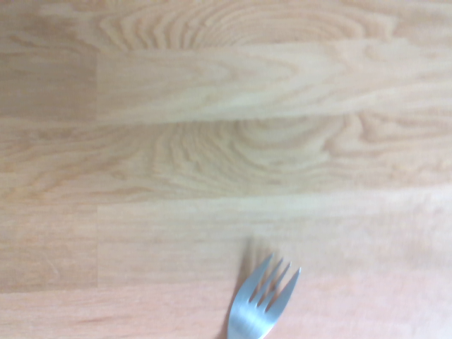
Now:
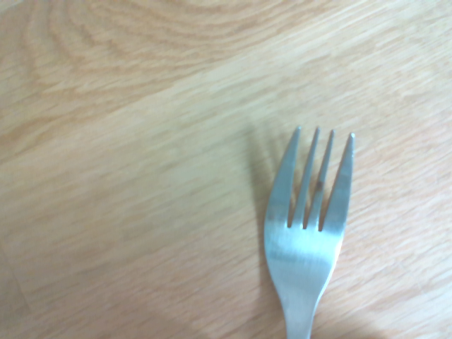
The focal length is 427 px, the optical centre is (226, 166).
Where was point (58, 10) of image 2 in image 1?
[177, 135]
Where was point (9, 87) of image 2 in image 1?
[137, 165]
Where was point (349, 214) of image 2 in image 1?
[286, 310]
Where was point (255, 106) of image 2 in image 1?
[259, 228]
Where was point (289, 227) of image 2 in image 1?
[249, 302]
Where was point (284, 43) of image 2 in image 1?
[289, 199]
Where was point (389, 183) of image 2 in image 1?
[316, 303]
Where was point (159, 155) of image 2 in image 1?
[197, 232]
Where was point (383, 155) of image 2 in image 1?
[319, 286]
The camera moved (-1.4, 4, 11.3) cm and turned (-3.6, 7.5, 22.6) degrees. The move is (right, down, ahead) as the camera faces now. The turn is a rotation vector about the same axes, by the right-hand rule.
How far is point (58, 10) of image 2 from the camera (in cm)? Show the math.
Same point in image 1: (177, 135)
Lens distortion: small
Corrected for the turn = (177, 135) rotated by (3.6, -7.5, -22.6) degrees = (106, 140)
Disparity in y = 140 - 10 = 130 px
Pixels from centre = 140 - 166 = -26 px
Depth = (focal length × move down - pixels from centre × move ahead) / disparity = (427 × 4 - (-26) × 11.3) / 130 = (1708 - (-293.8)) / 130 = 2001.8 / 130 = 15.4 cm
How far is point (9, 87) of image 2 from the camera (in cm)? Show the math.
Same point in image 1: (137, 165)
Lens distortion: small
Corrected for the turn = (137, 165) rotated by (3.6, -7.5, -22.6) degrees = (80, 185)
Disparity in y = 185 - 87 = 98 px
Pixels from centre = 185 - 166 = 19 px
Depth = (focal length × move down - pixels from centre × move ahead) / disparity = (427 × 4 - 19 × 11.3) / 98 = (1708 - 214.7) / 98 = 1493.3 / 98 = 15.2 cm
